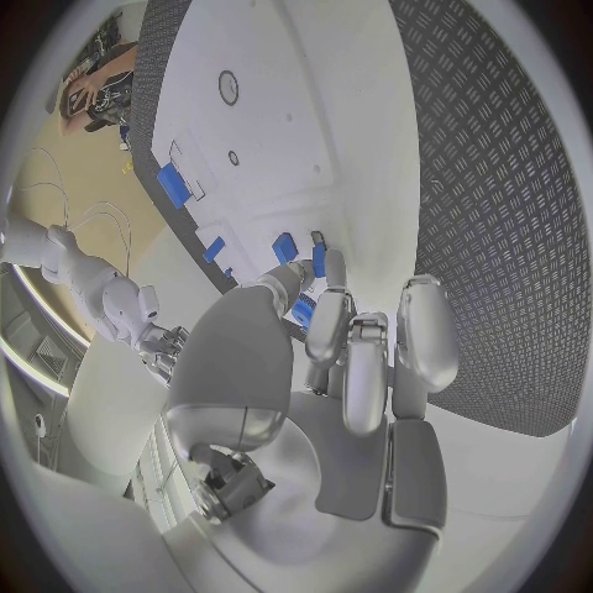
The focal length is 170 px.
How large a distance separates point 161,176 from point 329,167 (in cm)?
26.0

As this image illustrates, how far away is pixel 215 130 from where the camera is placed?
108mm

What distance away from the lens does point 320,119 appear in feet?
0.231

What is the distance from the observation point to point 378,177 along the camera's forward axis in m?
0.080

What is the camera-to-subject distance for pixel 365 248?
0.394 feet

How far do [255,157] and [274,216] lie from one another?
48 mm

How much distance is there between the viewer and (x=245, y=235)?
21.2 cm

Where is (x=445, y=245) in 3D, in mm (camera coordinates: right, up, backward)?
(96, 29, -84)

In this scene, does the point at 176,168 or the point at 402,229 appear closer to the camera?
the point at 402,229

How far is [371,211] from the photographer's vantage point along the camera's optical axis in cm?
9.7

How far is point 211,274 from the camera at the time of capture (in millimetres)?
567

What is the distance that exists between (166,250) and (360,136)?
1638 mm

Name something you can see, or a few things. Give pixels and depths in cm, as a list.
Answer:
- small blue peg (305,310): 23.5 cm

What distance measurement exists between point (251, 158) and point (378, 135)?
0.094m

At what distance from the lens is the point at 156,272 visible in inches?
43.78

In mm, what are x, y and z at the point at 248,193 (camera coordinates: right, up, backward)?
(-49, 82, -145)

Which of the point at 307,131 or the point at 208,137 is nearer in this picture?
the point at 307,131

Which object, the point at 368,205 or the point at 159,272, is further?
the point at 159,272
